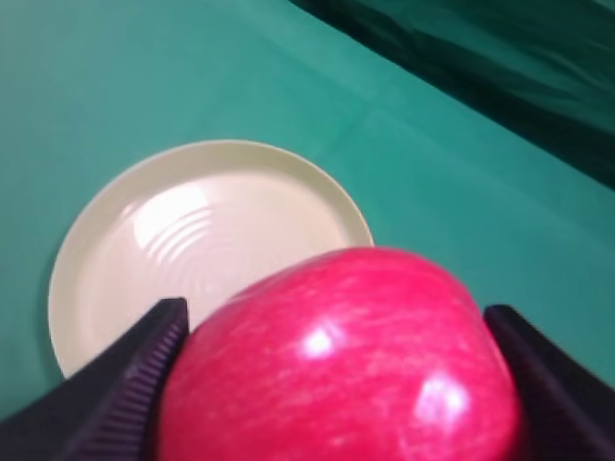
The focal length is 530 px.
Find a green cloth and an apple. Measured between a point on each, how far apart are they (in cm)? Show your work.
Green cloth: at (133, 48), depth ≈ 42.5 cm
Apple: at (360, 354), depth ≈ 8.3 cm
Offset in the image plane ≈ 21.3 cm
Depth offset = 42.5 − 8.3 = 34.2 cm
Distance = √(offset in the image plane² + depth offset²) = √(21.3² + 34.2²) = 40.3 cm
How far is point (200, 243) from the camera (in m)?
0.33
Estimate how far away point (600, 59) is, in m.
0.35
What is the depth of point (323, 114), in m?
0.40
